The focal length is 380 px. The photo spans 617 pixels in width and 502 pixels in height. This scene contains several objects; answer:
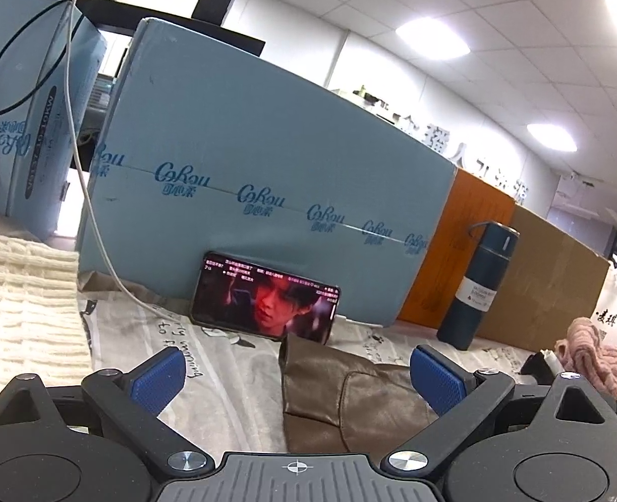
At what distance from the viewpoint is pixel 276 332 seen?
393 mm

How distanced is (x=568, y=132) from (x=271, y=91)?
4.769m

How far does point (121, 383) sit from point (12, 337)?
0.156 meters

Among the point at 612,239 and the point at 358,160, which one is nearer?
the point at 358,160

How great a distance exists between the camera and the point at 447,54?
11.104 ft

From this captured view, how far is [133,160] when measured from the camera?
11.86 inches

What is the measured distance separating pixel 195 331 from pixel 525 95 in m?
4.330

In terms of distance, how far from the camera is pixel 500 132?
4.739 m

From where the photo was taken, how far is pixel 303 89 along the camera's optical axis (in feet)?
1.189

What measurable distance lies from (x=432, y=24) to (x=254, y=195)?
345.8 cm

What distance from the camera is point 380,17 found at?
3167 mm

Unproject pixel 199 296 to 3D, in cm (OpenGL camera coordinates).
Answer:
(-10.7, -4.5, -36.0)

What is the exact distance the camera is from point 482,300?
574 millimetres

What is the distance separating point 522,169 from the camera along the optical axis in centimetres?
502.2

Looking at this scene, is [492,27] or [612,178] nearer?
[492,27]

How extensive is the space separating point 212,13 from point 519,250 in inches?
26.34

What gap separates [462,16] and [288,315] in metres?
3.226

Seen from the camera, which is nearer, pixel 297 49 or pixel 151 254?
pixel 151 254

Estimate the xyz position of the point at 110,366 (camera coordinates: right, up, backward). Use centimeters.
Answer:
(-14.0, -8.1, -23.2)

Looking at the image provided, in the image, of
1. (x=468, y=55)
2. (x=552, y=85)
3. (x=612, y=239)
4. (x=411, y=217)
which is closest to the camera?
(x=411, y=217)

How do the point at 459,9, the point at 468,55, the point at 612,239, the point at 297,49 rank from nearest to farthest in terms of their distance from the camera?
the point at 459,9 → the point at 468,55 → the point at 297,49 → the point at 612,239

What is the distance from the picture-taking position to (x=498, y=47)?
272.8cm

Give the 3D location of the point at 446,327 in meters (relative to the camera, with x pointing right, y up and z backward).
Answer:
(0.235, -0.129, -0.601)
